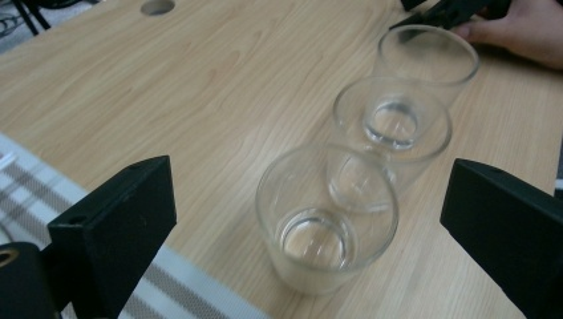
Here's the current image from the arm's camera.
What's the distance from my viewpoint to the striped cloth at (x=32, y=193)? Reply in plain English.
The estimated depth of the striped cloth at (x=32, y=193) from the camera is 25.0 cm.

